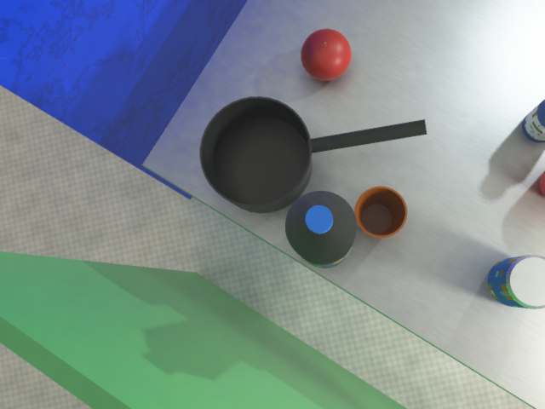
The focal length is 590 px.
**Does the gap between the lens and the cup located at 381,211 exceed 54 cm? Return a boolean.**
True

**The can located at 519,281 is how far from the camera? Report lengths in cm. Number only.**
80.7

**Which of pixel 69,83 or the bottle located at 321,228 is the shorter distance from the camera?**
bottle located at 321,228

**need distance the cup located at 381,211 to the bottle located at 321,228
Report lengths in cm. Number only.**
32.4

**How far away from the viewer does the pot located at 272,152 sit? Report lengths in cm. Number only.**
97.7

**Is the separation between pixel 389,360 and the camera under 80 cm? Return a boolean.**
False

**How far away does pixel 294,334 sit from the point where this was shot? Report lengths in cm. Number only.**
180.3

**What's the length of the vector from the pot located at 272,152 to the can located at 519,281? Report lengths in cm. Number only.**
42.3

